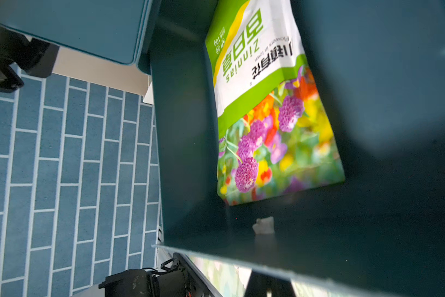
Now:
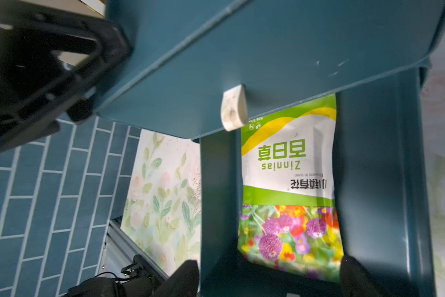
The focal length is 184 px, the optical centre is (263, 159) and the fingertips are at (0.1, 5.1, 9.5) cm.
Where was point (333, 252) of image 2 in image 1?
[317, 136]
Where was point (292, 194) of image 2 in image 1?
[255, 86]
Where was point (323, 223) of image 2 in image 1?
[297, 101]
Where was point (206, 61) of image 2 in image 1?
out of view
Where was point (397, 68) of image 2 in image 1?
out of view
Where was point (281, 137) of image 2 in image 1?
[240, 31]
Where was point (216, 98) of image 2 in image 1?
out of view
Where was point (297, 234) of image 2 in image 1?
[271, 139]
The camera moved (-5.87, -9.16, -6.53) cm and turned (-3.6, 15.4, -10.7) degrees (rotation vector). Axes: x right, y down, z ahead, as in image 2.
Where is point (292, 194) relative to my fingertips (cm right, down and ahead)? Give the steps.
In image 1: (255, 86)
Lens distortion: small
With the camera's turn undone = (255, 86) rotated by (3.6, -15.4, 10.7) degrees = (219, 64)
Shift in y = 64 - 194 = -130 px
Pixels from centre = 64 - 159 = -95 px
Depth = (focal length * move down - pixels from centre * move ahead) / shift = (184 * (-9.16) - (-95) * (-6.53)) / (-130) = (-1685.44 - 620.35) / (-130) = -2305.79 / (-130) = 17.7 cm
Right of the camera ~ 2.8 cm
Down from the camera ~ 3.1 cm
Offset = (right, down, depth) - fingertips = (2.8, 3.1, 17.7) - (0.1, 5.1, 9.5) = (2.7, -2.0, 8.2) cm
Between the fingers? no
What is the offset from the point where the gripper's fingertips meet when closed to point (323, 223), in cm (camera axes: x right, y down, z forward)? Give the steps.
In image 1: (297, 101)
Lens distortion: small
With the camera's turn undone = (297, 101) rotated by (3.6, -15.4, 10.7) degrees = (259, 92)
Shift in y = 92 - 223 = -131 px
Pixels from centre = 92 - 159 = -67 px
Depth = (focal length * move down - pixels from centre * move ahead) / shift = (184 * (-9.16) - (-67) * (-6.53)) / (-131) = (-1685.44 - 437.51) / (-131) = -2122.95 / (-131) = 16.2 cm
Right of the camera ~ 5.3 cm
Down from the camera ~ 5.2 cm
Offset = (right, down, depth) - fingertips = (5.3, 5.2, 16.2) - (0.1, 5.1, 9.5) = (5.2, 0.1, 6.7) cm
Between the fingers? no
